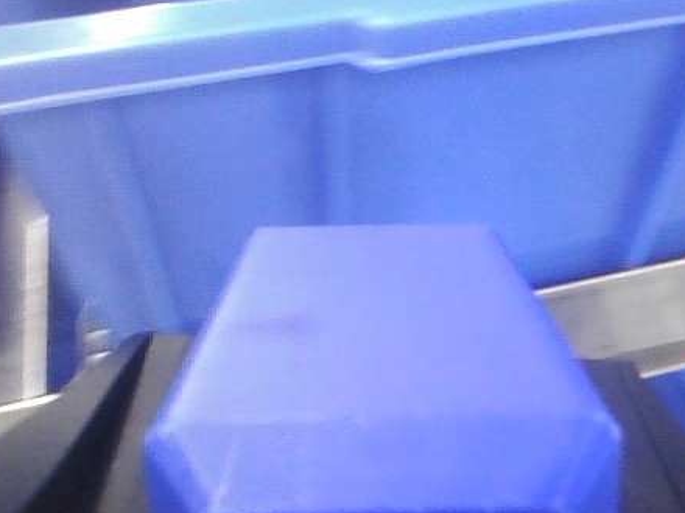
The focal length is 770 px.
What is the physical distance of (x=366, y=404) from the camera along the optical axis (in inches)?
3.05

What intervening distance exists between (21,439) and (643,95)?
24.3 cm

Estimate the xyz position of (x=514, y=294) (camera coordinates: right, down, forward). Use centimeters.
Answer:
(2.1, 0.5, 9.6)

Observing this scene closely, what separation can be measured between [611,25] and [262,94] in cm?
10.7

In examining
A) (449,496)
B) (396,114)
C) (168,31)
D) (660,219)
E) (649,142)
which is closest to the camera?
(449,496)

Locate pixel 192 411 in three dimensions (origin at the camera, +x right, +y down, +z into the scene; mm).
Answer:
(-15, 15, 76)

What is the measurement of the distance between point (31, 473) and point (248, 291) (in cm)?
3.2

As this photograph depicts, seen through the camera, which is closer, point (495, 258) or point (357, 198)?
point (495, 258)

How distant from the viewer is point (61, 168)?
23.7 cm

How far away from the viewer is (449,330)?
0.293 feet

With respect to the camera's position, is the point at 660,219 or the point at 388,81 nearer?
the point at 388,81

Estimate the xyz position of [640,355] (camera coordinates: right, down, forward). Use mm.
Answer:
(137, 46, 356)

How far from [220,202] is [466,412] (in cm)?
20.0

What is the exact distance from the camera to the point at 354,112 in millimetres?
237

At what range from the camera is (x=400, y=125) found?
0.802 feet

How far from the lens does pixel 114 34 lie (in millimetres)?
206

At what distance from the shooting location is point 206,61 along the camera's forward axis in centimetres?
21.4

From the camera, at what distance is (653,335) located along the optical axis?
1.170 feet

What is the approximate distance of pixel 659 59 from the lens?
0.841ft

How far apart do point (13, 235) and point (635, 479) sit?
36.3cm

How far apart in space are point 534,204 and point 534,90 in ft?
0.206

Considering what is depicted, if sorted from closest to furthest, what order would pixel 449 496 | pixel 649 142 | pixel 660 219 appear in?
pixel 449 496, pixel 649 142, pixel 660 219
